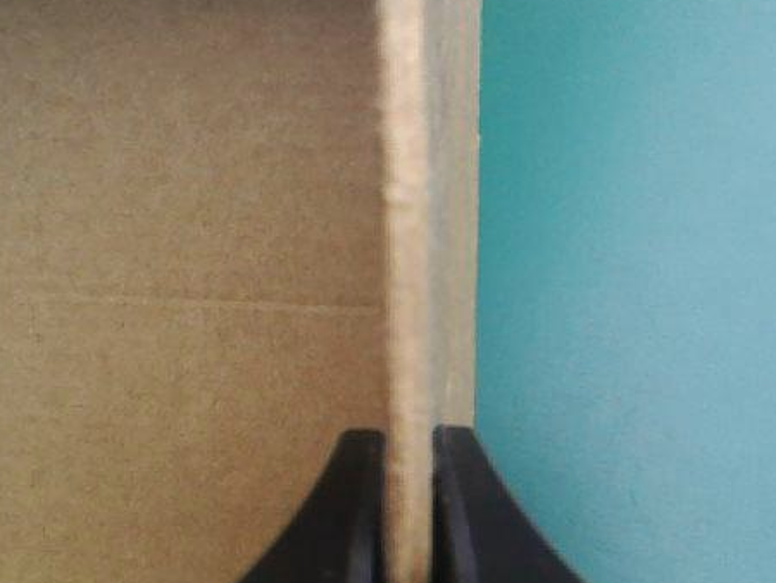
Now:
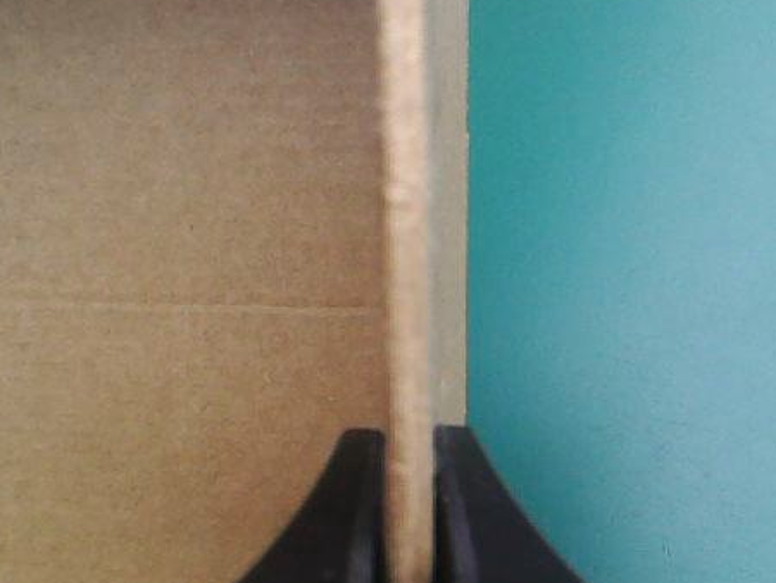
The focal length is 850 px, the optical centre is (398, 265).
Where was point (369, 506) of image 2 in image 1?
on the gripper
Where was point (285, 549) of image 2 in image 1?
on the gripper
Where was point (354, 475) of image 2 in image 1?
on the gripper
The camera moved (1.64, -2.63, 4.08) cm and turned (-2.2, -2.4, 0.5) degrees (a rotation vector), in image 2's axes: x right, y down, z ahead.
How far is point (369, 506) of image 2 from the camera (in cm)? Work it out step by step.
In image 1: it moves with the camera, so can't triangulate
Depth by eye: about 9.4 cm
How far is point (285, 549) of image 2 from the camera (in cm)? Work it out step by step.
In image 1: it moves with the camera, so can't triangulate
Depth by eye: about 8.6 cm
